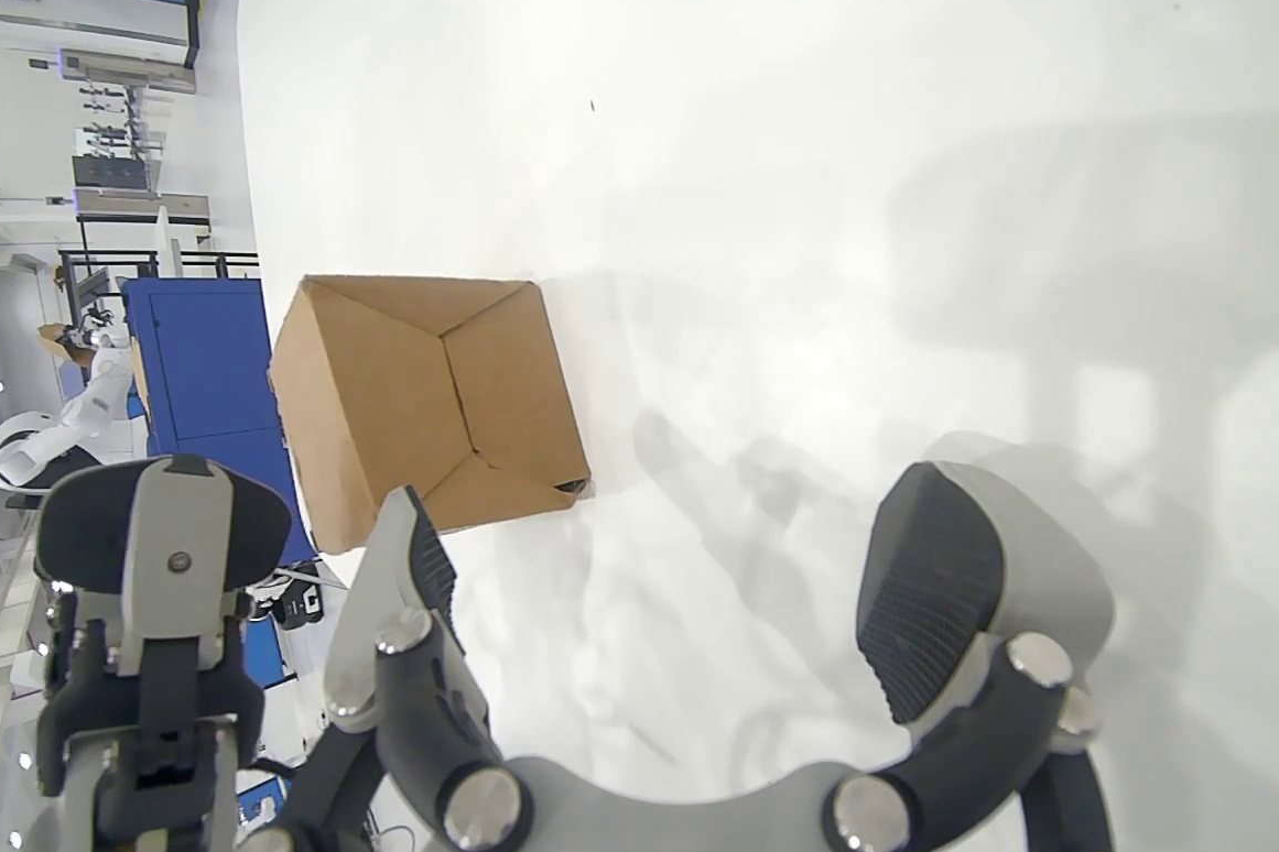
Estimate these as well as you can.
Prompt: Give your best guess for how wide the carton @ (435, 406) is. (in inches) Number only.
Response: 4.1

